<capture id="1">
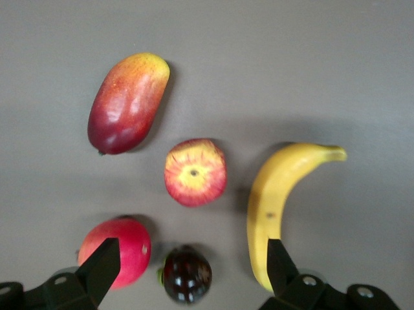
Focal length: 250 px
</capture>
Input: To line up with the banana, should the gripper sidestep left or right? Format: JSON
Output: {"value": "right"}
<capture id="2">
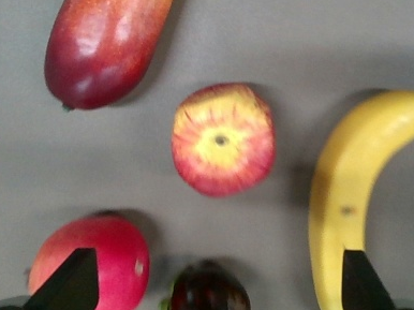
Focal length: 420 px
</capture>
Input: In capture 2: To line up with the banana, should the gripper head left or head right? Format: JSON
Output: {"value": "right"}
